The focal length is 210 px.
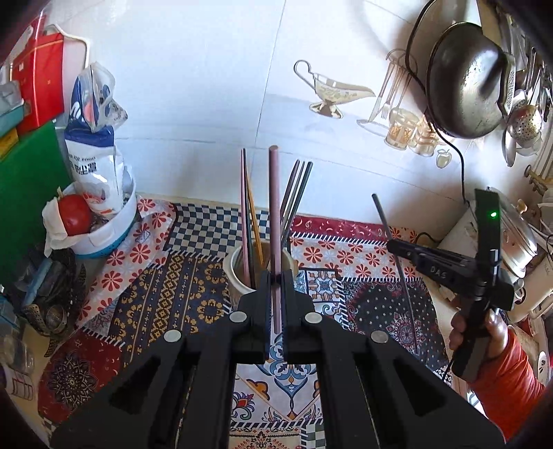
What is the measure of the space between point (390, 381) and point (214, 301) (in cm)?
31.6

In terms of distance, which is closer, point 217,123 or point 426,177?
point 217,123

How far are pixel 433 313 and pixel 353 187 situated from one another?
1.169 ft

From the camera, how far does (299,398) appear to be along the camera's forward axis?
0.747ft

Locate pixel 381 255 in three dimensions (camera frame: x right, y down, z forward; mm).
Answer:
(251, 79, 465)

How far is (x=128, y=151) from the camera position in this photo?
321mm

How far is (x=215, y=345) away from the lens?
6.2 centimetres

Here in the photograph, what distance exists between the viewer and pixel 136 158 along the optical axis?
1.094 ft

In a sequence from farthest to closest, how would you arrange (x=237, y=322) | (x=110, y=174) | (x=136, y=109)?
1. (x=136, y=109)
2. (x=110, y=174)
3. (x=237, y=322)

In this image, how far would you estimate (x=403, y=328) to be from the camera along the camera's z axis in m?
0.332

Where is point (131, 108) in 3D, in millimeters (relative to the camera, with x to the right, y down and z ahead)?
(-252, -198, 264)

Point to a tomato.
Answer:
(74,213)

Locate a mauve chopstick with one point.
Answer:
(273, 207)

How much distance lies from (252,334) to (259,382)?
24.8cm

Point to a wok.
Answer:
(466,79)

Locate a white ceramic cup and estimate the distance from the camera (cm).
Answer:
(234, 277), 25.6 cm

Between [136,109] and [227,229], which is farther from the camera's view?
[227,229]

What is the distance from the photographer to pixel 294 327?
75mm

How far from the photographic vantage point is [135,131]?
0.297 m

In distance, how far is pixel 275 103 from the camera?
28.7 cm

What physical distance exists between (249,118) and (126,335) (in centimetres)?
39.4

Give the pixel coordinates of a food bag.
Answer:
(96,155)

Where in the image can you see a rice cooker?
(516, 245)
